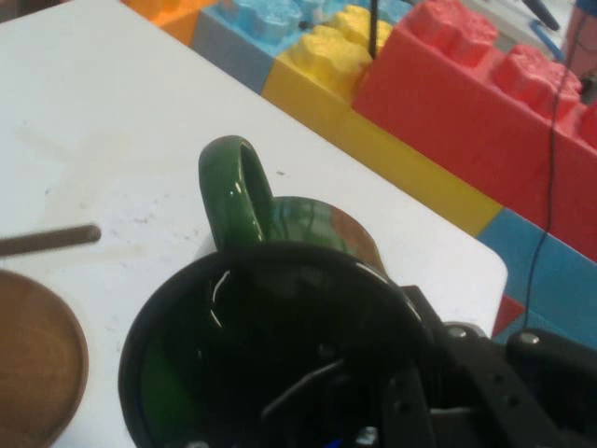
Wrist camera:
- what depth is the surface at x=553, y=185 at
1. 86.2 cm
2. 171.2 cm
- 1
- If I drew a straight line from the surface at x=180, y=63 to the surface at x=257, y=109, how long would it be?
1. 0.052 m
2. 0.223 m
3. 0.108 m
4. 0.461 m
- 3
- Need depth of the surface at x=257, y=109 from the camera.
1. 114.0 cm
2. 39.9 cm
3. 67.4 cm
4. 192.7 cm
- 3
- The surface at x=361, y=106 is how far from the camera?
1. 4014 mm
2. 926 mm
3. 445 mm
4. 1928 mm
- 2
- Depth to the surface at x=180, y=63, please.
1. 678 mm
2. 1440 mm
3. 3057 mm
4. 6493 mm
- 1
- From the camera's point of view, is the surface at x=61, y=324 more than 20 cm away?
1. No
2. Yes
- 2
